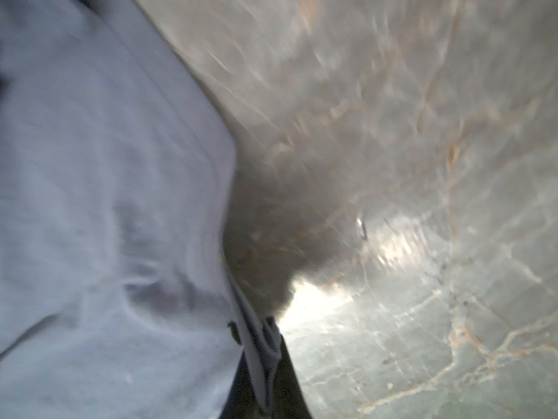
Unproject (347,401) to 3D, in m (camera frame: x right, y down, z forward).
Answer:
(0.040, 0.104, 0.138)

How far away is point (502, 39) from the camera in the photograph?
0.094 meters

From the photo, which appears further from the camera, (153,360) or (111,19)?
(153,360)

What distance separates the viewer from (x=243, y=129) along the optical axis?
0.379ft

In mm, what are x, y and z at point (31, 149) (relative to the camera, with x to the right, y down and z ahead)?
(-133, -30, 120)

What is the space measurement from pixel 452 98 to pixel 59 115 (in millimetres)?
186

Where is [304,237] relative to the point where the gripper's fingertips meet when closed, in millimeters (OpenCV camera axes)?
(17, -36, 28)

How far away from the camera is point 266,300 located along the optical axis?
133 mm

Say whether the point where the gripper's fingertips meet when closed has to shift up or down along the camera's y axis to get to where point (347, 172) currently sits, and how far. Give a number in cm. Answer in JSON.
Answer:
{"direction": "up", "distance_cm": 6.6}

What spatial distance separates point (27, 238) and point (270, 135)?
150mm

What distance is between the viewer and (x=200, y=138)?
0.382ft

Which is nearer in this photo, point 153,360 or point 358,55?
point 358,55

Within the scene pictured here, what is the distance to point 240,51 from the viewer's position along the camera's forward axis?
109 mm

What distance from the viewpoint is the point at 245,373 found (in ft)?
0.219

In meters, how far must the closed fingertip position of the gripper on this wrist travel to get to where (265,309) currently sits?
0.040

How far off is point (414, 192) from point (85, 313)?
0.612ft

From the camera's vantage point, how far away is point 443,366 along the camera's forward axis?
0.407 feet

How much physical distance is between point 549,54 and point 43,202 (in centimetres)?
24.0

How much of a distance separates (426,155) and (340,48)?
2.28 inches

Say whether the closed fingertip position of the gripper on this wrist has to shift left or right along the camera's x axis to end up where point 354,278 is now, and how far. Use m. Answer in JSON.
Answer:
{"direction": "right", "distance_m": 0.043}

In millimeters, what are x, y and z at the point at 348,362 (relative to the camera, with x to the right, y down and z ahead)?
(38, 80, 133)

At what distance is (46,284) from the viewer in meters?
0.134

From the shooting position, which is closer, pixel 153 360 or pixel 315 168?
pixel 315 168

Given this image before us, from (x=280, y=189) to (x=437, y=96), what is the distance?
0.077 metres

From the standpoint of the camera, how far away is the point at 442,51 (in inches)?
3.84
